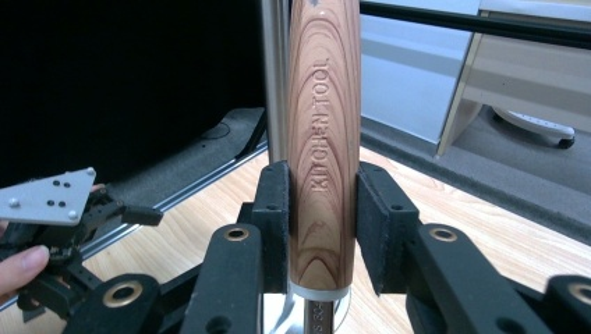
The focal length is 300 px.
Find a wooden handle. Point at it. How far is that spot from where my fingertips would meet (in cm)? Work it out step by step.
Where the fingertips would meet: at (318, 190), depth ≈ 11.2 cm
Wooden handle: at (325, 75), depth ≈ 9.3 cm
Forward = object depth - fingertip depth = 9.3 - 11.2 = -1.9 cm
Right of the fingertips ≈ 0.1 cm
Down from the fingertips ≈ -3.6 cm
Straight-line distance = sqrt(forward^2 + right^2 + down^2) = sqrt((-1.9)^2 + 0.1^2 + (-3.6)^2) = 4.1 cm
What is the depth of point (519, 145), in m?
1.53
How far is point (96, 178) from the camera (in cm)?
126.6
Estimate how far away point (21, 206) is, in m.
0.21
